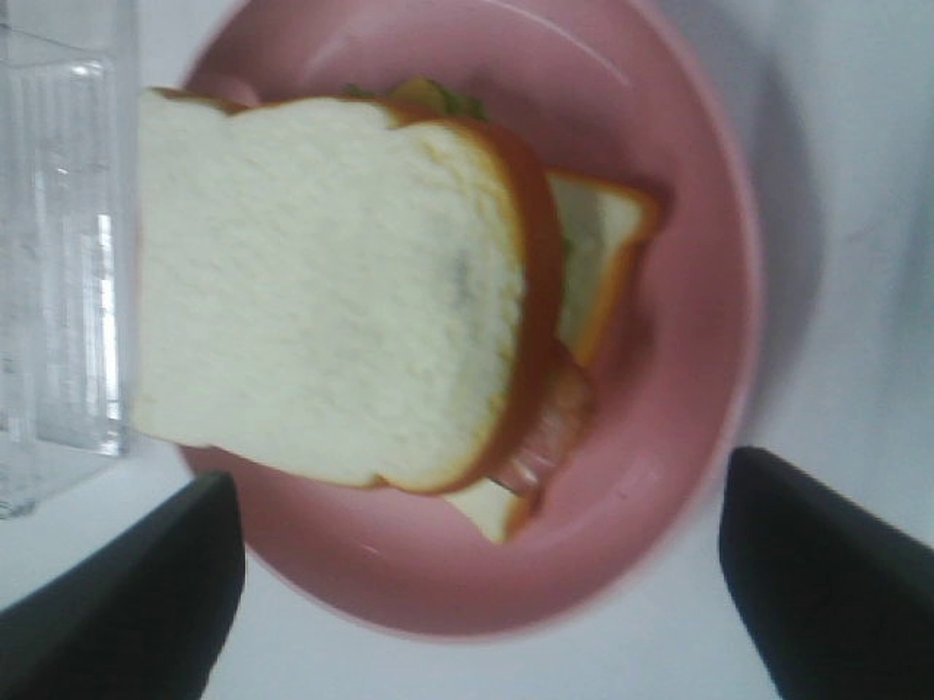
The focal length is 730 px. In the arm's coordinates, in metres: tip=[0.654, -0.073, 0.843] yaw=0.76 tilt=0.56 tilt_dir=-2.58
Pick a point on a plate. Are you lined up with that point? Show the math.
Plate: pixel (594, 80)
Where the gripper would land: (646, 360)
Error right in the image ≈ -0.020 m
Error up in the image ≈ 0.074 m
Image right, in the arm's axes = (cos(yaw), sin(yaw)) = (cos(0.76), sin(0.76)) = (0.725, 0.689)
Image up, in the arm's axes = (-sin(yaw), cos(yaw)) = (-0.689, 0.725)
Move = error right × image right + error up × image up = -0.020 × (0.725, 0.689) + 0.074 × (-0.689, 0.725) = (-0.065, 0.040) m
New position = tip + move = (0.654, -0.073) + (-0.065, 0.040) = (0.589, -0.033) m
Length of the move = √((-0.065)² + 0.040²) = 0.076 m
Lined up (within 0.02 m)? 0.076 ≥ 0.02, so no
